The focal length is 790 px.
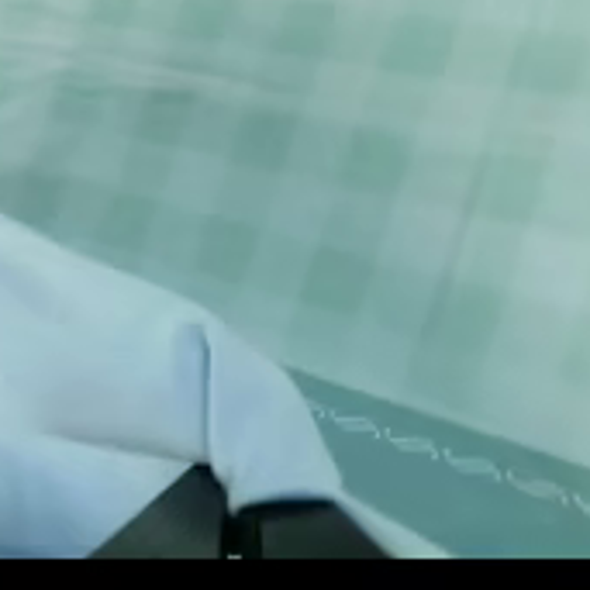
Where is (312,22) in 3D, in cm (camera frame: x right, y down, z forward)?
(1.1, -18.4, 54.1)

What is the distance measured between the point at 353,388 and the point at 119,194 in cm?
21.9

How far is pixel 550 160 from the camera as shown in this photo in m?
0.474

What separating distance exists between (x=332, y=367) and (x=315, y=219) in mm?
96

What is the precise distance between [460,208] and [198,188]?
0.576ft

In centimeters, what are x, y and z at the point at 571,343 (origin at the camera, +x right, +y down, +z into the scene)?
(15.1, 2.7, 45.0)

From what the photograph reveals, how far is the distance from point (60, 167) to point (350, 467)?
0.999 feet

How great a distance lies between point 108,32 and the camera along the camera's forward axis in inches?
23.17

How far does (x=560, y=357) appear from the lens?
0.450 metres

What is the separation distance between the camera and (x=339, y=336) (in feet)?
1.614

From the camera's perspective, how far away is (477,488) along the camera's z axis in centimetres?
45.1

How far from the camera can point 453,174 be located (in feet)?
1.606

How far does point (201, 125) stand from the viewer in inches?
21.61

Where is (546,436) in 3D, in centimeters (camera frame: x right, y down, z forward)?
(13.7, 7.8, 44.5)

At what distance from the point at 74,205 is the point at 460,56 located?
0.283 meters

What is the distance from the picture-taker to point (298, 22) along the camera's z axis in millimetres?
544

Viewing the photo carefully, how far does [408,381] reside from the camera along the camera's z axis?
473mm

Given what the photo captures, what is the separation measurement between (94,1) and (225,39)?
0.120 m
